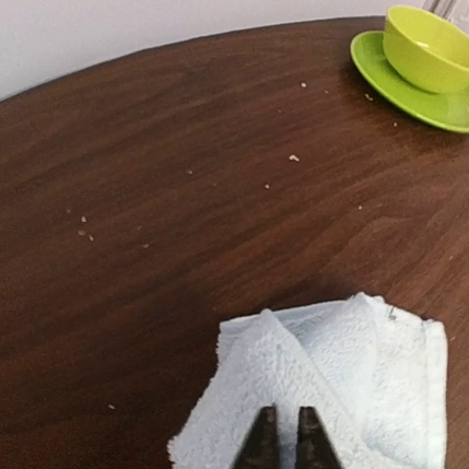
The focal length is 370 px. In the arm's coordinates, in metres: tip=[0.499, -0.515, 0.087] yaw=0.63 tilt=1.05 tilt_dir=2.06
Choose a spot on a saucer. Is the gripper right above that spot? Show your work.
Saucer: at (460, 112)
Spot straight below the gripper: (251, 434)
Offset right in the picture ≈ 0.183 m
Offset up in the picture ≈ 0.266 m
Picture right, in the arm's axes = (cos(yaw), sin(yaw)) = (cos(0.63), sin(0.63)) = (0.808, 0.589)
Picture up, in the arm's axes = (-sin(yaw), cos(yaw)) = (-0.589, 0.808)
Move = offset right × picture right + offset up × picture up = 0.183 × (0.808, 0.589) + 0.266 × (-0.589, 0.808) = (-0.009, 0.323) m
Target = tip + move = (0.499, -0.515) + (-0.009, 0.323) = (0.490, -0.192) m
Distance to move = √((-0.009)² + 0.323²) = 0.323 m
Lined up (within 0.02 m)? 0.323 ≥ 0.02, so no
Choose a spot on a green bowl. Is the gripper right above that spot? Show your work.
Green bowl: at (431, 37)
Spot straight below the gripper: (251, 434)
Offset right in the picture ≈ 0.161 m
Offset up in the picture ≈ 0.354 m
Picture right, in the arm's axes = (cos(yaw), sin(yaw)) = (cos(0.63), sin(0.63)) = (0.808, 0.589)
Picture up, in the arm's axes = (-sin(yaw), cos(yaw)) = (-0.589, 0.808)
Move = offset right × picture right + offset up × picture up = 0.161 × (0.808, 0.589) + 0.354 × (-0.589, 0.808) = (-0.078, 0.381) m
Target = tip + move = (0.499, -0.515) + (-0.078, 0.381) = (0.421, -0.134) m
Distance to move = √((-0.078)² + 0.381²) = 0.389 m
Lined up (within 0.02 m)? 0.389 ≥ 0.02, so no
